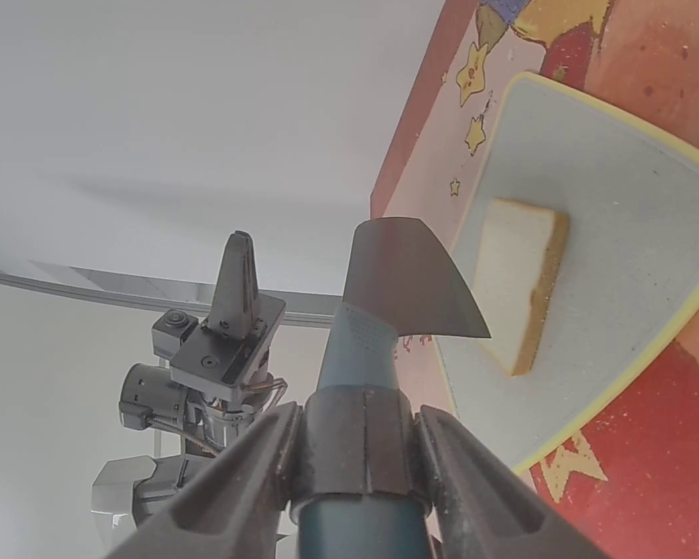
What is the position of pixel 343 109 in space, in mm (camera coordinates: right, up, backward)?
(-11, 292, -549)

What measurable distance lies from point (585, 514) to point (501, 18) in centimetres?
35.1

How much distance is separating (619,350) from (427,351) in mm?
258

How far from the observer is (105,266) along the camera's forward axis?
1420 millimetres

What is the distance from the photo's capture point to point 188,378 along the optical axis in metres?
0.214

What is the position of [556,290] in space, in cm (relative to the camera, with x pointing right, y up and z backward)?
(11.5, -0.9, -17.4)

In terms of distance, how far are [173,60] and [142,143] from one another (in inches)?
10.04

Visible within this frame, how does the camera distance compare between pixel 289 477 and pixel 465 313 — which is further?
pixel 465 313

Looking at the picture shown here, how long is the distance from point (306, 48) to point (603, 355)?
0.508 m

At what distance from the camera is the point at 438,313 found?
0.135 meters

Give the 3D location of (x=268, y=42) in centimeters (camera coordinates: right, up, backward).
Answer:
(-12.2, 33.9, -42.2)

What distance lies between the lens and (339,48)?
43.0cm

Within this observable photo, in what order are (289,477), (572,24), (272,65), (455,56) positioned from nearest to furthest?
(289,477), (572,24), (455,56), (272,65)

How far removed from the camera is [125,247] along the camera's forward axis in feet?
3.883

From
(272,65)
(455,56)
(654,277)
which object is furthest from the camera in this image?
(272,65)

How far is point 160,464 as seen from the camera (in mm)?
309

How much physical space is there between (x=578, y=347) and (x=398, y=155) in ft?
1.576

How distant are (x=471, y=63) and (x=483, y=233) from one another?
0.183 m

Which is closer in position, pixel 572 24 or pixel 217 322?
pixel 572 24

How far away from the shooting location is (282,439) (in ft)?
0.248

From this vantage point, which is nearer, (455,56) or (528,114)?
(528,114)

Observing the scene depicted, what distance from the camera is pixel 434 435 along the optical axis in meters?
0.076

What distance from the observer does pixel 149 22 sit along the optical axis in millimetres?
375
